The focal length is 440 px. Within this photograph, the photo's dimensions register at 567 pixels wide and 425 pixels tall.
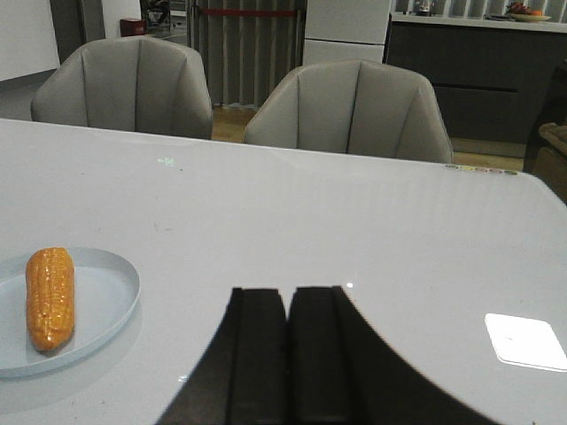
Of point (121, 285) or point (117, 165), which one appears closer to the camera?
point (121, 285)

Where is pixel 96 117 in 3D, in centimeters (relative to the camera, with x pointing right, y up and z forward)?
(-52.6, 24.2, 125.1)

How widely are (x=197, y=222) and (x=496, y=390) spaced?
41.5 cm

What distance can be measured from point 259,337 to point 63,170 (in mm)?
788

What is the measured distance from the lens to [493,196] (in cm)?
76.8

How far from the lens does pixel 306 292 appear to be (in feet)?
0.345

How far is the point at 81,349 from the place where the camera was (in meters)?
0.383

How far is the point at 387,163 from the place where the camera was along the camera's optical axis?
2.914 ft

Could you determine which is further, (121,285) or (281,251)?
(281,251)

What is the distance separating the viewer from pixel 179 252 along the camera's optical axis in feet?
1.821

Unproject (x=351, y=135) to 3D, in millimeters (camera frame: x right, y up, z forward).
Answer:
(177, 166, 1093)

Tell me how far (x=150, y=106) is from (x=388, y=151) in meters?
0.680

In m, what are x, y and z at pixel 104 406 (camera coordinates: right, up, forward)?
(-0.139, -0.162, 0.349)

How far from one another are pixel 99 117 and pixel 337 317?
4.273 feet

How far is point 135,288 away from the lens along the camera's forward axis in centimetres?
47.4

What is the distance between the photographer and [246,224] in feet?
2.069

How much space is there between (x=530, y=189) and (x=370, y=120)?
15.50 inches

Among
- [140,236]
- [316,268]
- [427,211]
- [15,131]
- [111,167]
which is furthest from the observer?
[15,131]

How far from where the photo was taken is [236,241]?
586 millimetres

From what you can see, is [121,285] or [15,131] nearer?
[121,285]

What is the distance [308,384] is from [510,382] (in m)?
0.392

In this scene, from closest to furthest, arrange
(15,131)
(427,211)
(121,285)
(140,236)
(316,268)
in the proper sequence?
(121,285) < (316,268) < (140,236) < (427,211) < (15,131)

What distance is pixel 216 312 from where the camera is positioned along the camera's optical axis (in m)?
0.454
